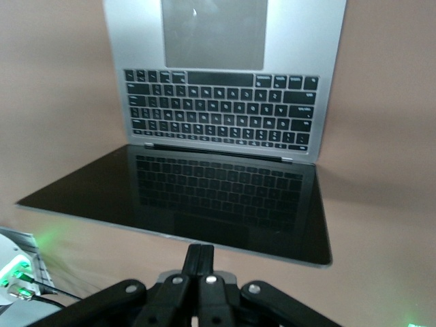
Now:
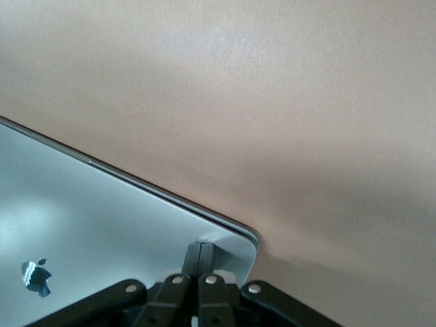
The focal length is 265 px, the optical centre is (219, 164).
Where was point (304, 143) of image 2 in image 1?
out of view
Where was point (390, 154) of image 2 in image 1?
out of view
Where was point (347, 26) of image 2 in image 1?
out of view
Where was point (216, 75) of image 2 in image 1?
out of view
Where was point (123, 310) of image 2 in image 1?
on the gripper
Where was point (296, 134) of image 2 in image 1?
out of view
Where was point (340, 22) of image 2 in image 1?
out of view
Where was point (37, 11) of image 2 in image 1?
out of view
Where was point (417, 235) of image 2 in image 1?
out of view
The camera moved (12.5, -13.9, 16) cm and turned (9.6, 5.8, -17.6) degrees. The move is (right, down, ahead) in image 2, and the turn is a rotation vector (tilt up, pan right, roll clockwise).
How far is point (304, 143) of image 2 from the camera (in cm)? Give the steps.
Match in image 1: out of view, so can't triangulate
Estimated depth ≈ 14.9 cm
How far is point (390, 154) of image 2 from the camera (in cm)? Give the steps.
Match in image 1: out of view, so can't triangulate
Estimated depth ≈ 13.9 cm
